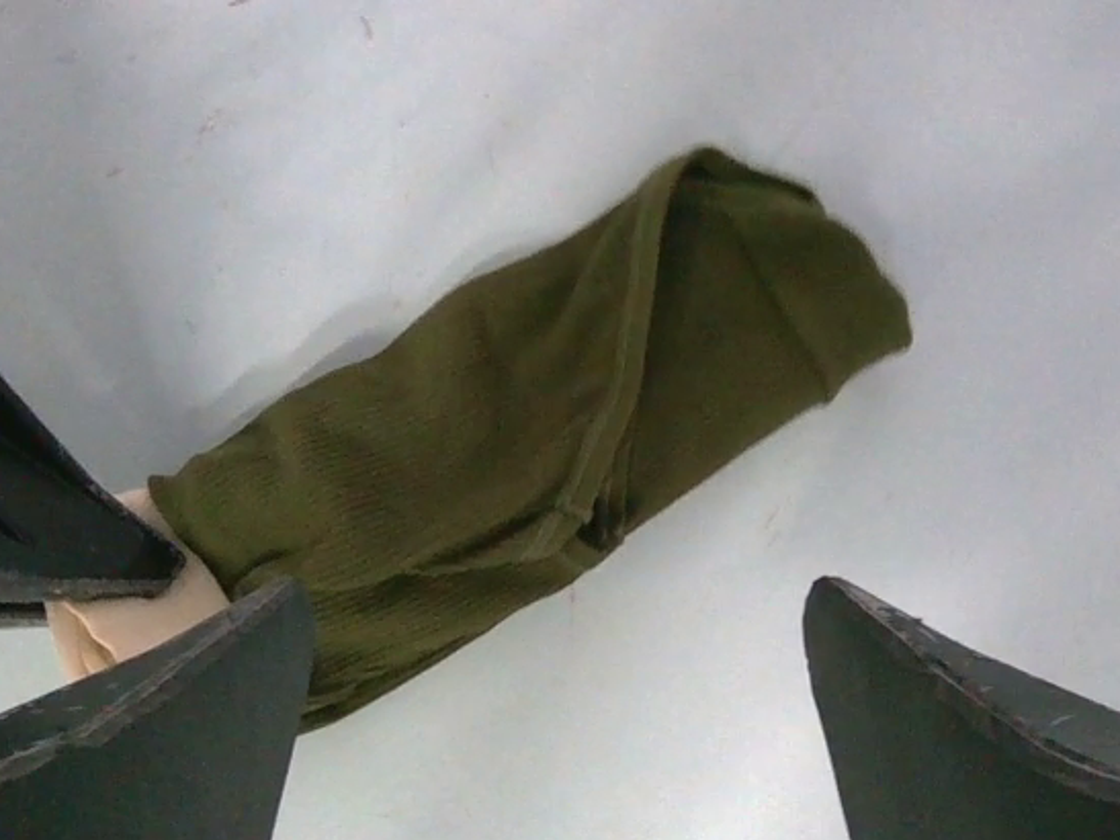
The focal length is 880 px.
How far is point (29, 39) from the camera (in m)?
0.249
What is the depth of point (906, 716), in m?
0.107
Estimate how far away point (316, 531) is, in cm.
21.7
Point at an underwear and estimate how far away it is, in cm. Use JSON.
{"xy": [547, 441], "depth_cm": 23.6}
